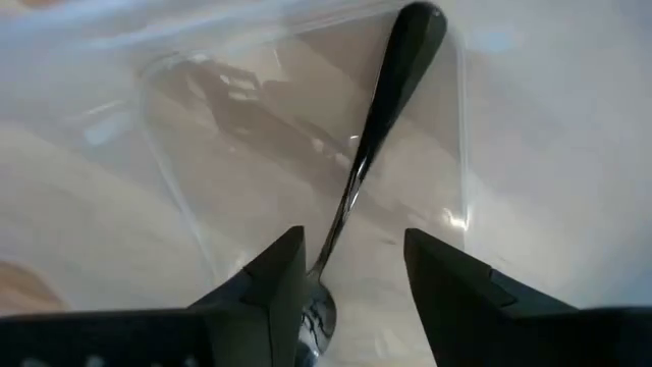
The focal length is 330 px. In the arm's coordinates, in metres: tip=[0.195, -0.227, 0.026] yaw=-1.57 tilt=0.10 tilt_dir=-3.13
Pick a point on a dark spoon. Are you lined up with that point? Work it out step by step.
Dark spoon: pixel (372, 133)
Going straight down, the gripper lands at: (356, 187)
Offset right in the picture ≈ 0.005 m
Offset up in the picture ≈ 0.026 m
Picture right, in the arm's axes = (cos(yaw), sin(yaw)) = (cos(-1.57), sin(-1.57)) = (0.001, -1.000)
Picture up, in the arm's axes = (-sin(yaw), cos(yaw)) = (1.000, 0.001)
Move = offset right × picture right + offset up × picture up = 0.005 × (0.001, -1.000) + 0.026 × (1.000, 0.001) = (0.026, -0.005) m
Goal = tip + move = (0.195, -0.227) + (0.026, -0.005) = (0.221, -0.232) m
Distance to move = √(0.026² + (-0.005)²) = 0.026 m
Lined up (within 0.02 m)? 0.026 ≥ 0.02, so no
